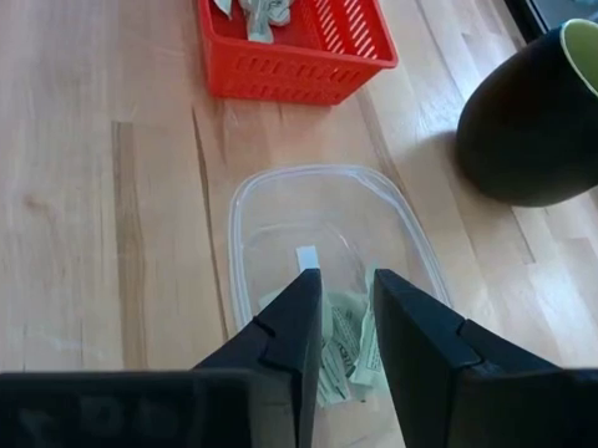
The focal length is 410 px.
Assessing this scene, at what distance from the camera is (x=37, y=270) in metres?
0.180

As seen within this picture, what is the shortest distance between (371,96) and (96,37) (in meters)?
0.183

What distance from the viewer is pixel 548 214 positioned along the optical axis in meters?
0.318

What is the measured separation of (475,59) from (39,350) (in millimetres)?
397

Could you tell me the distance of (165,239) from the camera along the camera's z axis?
0.205 m

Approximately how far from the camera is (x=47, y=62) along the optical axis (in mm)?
221

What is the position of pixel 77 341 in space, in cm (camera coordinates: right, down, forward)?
(-9.3, 5.0, 17.5)

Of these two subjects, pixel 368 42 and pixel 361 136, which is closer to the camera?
pixel 368 42

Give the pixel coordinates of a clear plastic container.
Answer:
(320, 224)

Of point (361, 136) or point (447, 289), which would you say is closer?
point (447, 289)

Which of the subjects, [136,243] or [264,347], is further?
[136,243]

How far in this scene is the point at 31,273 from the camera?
0.587ft

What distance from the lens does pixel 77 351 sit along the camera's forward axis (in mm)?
173

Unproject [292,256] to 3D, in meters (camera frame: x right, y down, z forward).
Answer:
(-0.004, 0.018, 0.225)

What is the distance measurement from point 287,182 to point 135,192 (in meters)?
0.084

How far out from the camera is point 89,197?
200mm

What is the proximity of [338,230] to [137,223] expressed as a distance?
0.110 meters

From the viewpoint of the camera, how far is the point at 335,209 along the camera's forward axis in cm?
24.8
